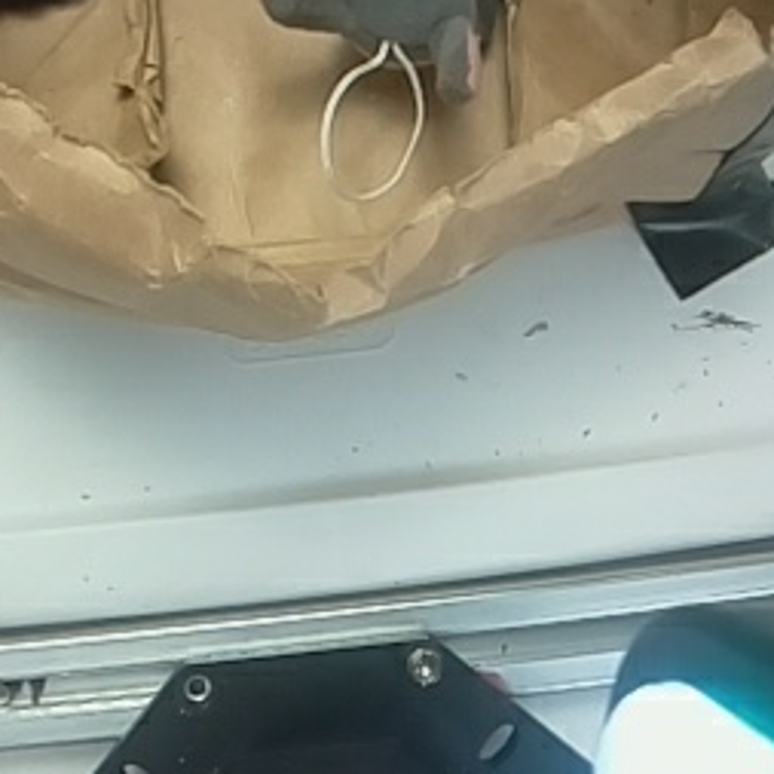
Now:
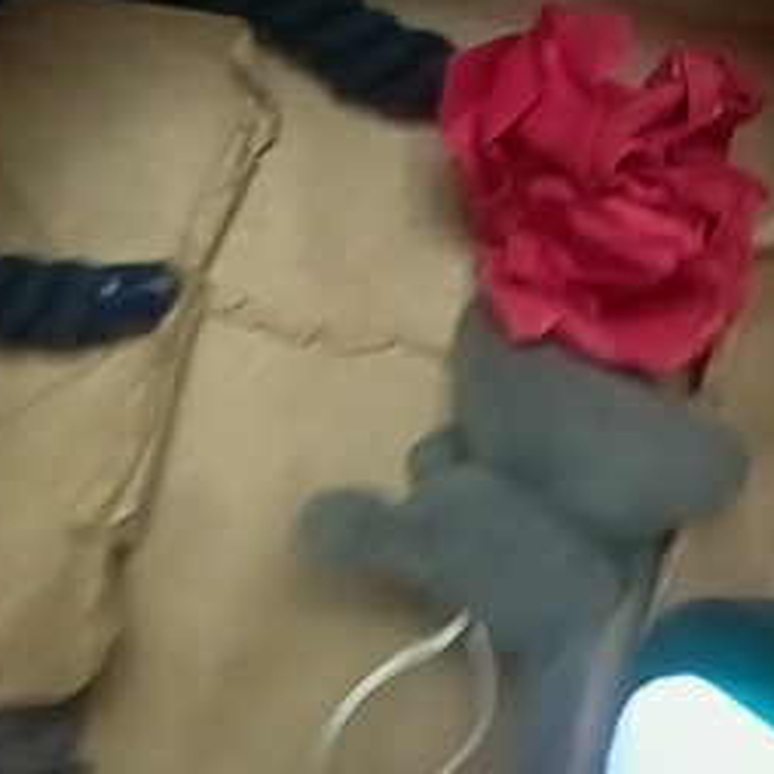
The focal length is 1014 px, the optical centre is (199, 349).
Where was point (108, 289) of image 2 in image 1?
out of view
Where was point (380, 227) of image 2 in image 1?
out of view
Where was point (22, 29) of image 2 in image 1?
out of view
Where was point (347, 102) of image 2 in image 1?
out of view
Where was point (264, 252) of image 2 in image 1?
out of view
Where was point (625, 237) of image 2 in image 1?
out of view
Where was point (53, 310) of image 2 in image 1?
out of view
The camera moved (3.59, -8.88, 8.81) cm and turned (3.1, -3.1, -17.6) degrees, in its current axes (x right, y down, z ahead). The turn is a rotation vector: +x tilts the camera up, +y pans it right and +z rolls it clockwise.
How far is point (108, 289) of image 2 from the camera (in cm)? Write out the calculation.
In image 1: out of view, so can't triangulate
Depth ≈ 19.4 cm
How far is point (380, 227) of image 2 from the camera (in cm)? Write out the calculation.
In image 1: out of view, so can't triangulate
Depth ≈ 21.0 cm
